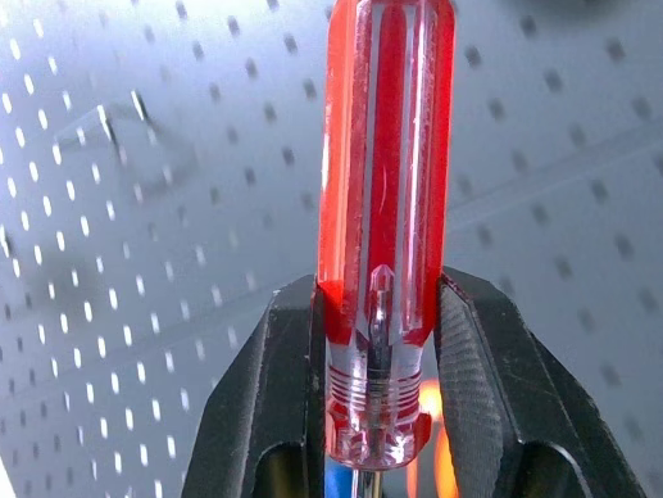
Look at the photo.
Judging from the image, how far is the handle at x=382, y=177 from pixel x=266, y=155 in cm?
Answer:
~19.3cm
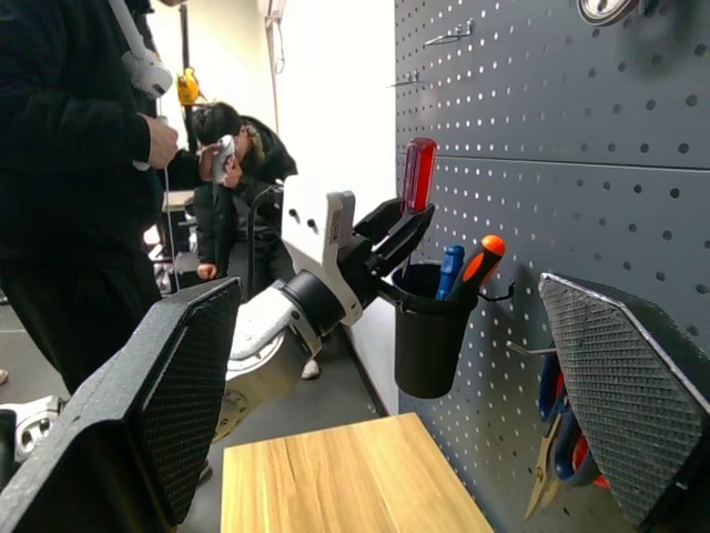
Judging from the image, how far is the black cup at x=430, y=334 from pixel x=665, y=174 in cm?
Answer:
~21.8cm
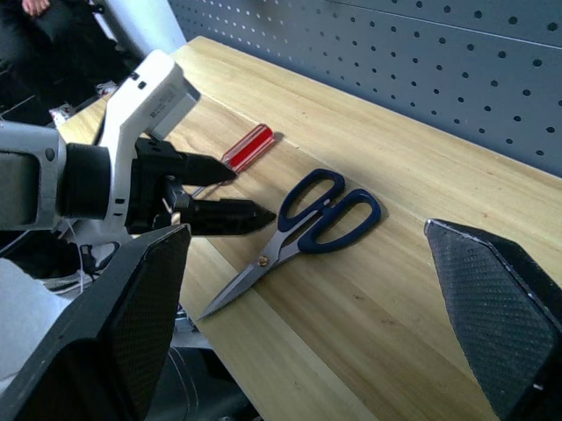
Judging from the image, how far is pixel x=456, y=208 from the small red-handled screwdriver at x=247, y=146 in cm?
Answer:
~21.7cm
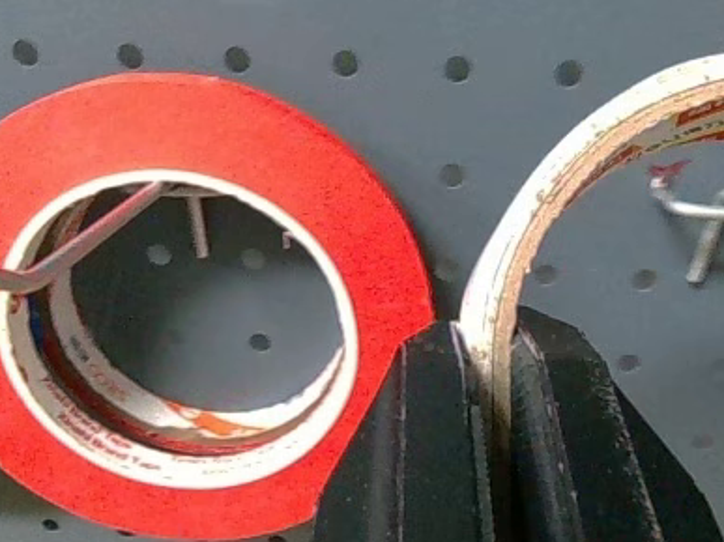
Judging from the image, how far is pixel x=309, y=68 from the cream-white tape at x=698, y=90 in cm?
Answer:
~10.3cm
